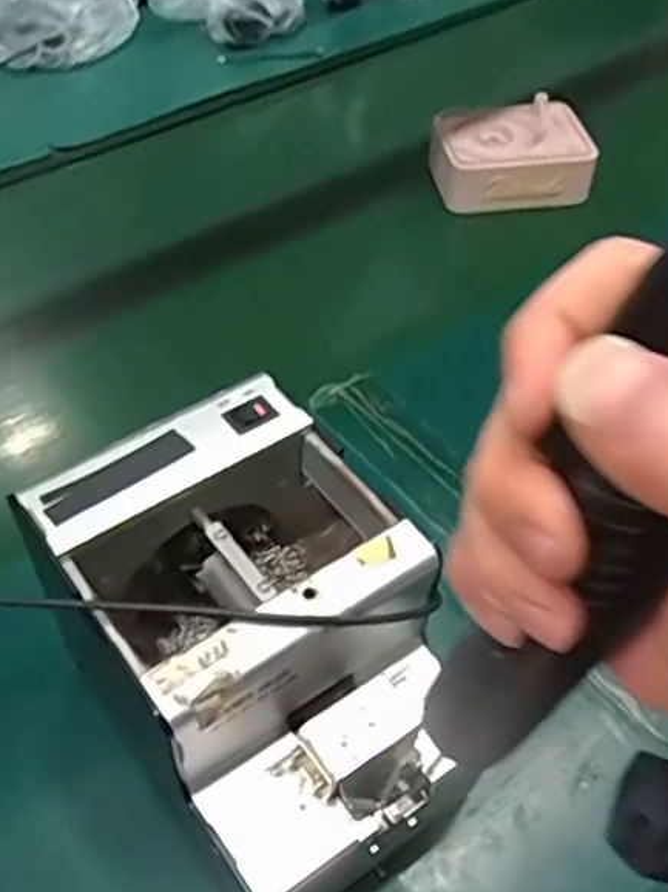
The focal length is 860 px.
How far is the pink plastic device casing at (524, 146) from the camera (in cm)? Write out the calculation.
Edges: (428, 154), (598, 154)
Actual size ~ 14.9 cm
Apparent size = 598 - 428 = 170 px
Depth = focal length * actual size / apparent size = 860 * 14.9 / 170 = 75.4 cm
